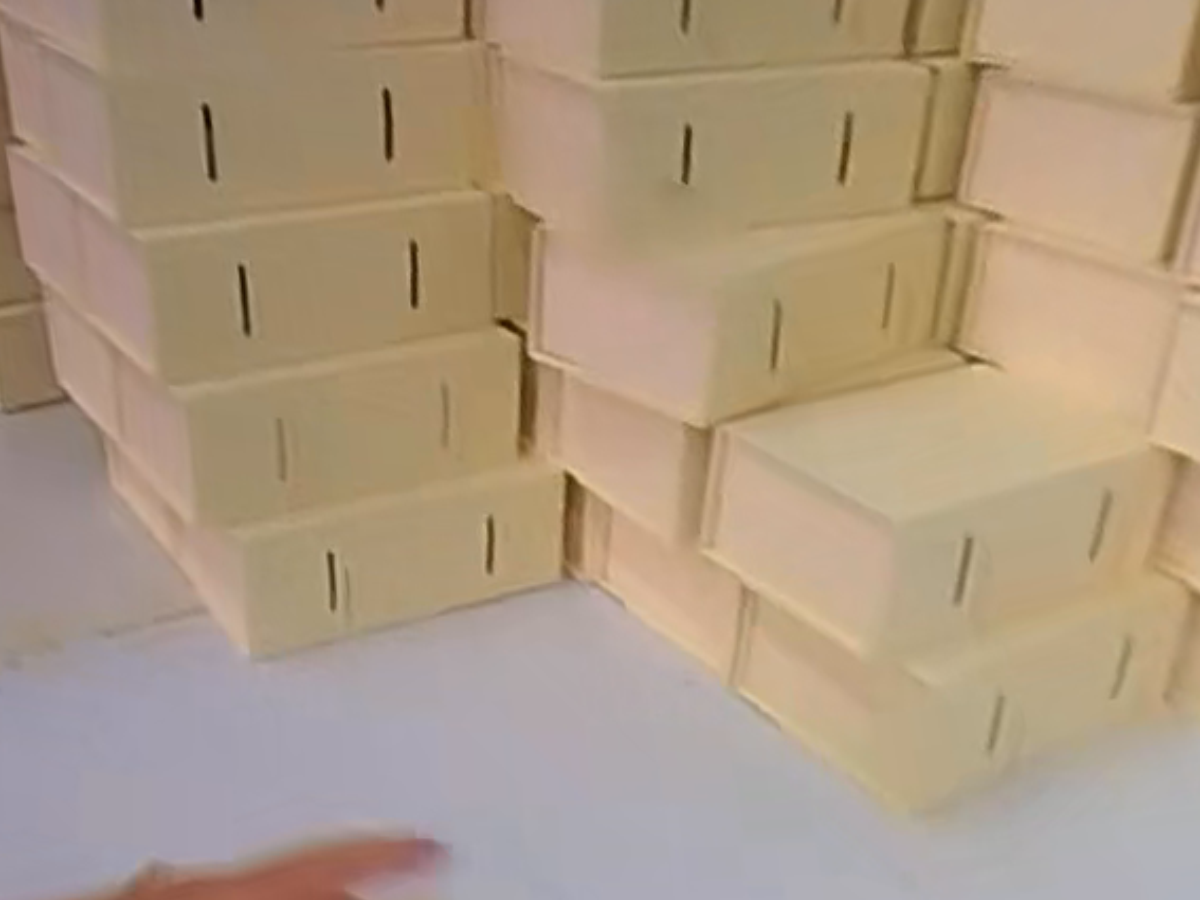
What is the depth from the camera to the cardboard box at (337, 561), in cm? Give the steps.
Edge pixels: (114, 491), (565, 508)
True size parallel to the image plane ≈ 22.5 cm
Size in pixels = √((565 − 114)² + (508 − 491)²) = 451 px
Focal length ≈ 1420 px
Distance = focal length × true size ÷ size in pixels = 1420 × 22.5 ÷ 451 = 70.8 cm
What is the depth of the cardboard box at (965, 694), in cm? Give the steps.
Edge pixels: (734, 685), (1177, 658)
True size parallel to the image plane ≈ 18.3 cm
Size in pixels = √((1177 − 734)² + (685 − 658)²) = 444 px
Distance = focal length × true size ÷ size in pixels = 1420 × 18.3 ÷ 444 = 58.5 cm
